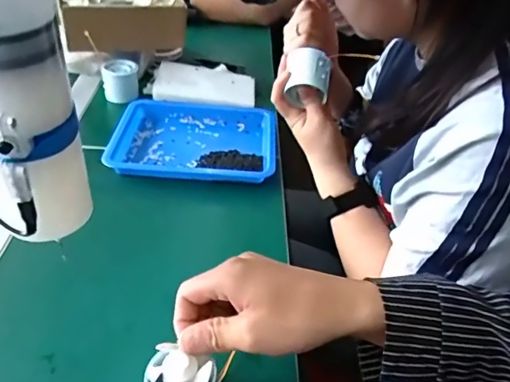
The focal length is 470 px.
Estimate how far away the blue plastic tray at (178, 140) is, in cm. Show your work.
Edges: (107, 143), (277, 157)
Real size ≈ 24.1 cm
Apparent size = √((277 - 107)² + (157 - 143)²) = 171 px
Distance from the camera = focal length · real size / apparent size = 470 · 24.1 / 171 = 66.2 cm
